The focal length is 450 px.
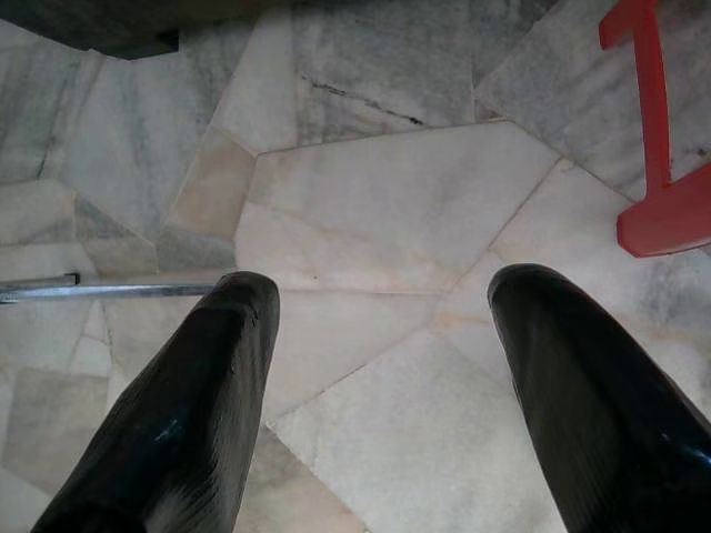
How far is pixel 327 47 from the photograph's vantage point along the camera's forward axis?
0.747 meters

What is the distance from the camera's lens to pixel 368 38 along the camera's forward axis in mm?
725

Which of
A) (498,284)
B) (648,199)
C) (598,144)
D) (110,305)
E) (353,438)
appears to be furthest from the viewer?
(110,305)

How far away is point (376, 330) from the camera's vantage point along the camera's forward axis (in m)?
0.729

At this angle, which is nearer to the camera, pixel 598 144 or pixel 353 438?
pixel 598 144

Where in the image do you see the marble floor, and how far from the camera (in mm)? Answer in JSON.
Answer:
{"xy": [389, 211], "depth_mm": 719}

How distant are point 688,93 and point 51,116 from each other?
1.116m

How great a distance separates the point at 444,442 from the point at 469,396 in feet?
0.270

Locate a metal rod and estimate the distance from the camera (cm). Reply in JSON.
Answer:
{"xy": [99, 290], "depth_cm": 65.0}

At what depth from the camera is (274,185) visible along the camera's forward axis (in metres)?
0.780

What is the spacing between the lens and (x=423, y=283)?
0.706 metres

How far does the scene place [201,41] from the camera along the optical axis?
0.824 metres

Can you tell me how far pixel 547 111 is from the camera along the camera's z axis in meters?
0.650

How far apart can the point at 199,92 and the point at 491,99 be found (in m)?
0.517

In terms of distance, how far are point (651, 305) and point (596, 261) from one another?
0.092 m

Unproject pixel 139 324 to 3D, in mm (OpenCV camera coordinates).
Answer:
(-428, 111, 869)

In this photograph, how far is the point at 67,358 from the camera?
0.923 metres

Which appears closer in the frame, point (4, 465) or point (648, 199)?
point (648, 199)

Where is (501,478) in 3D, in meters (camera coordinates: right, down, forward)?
(0.208, 0.314, 0.676)
